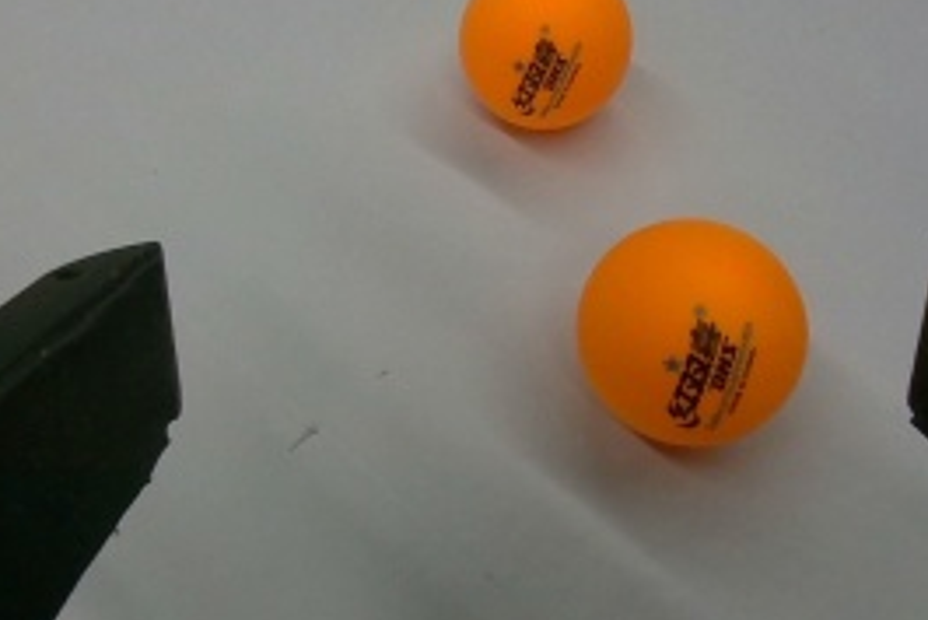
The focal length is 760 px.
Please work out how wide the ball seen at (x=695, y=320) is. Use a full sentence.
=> Side to side, the width of the ball seen at (x=695, y=320) is about 3.7 cm.
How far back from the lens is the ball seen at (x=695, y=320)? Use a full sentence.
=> Relative to the camera, the ball seen at (x=695, y=320) sits at a depth of 11.8 cm.
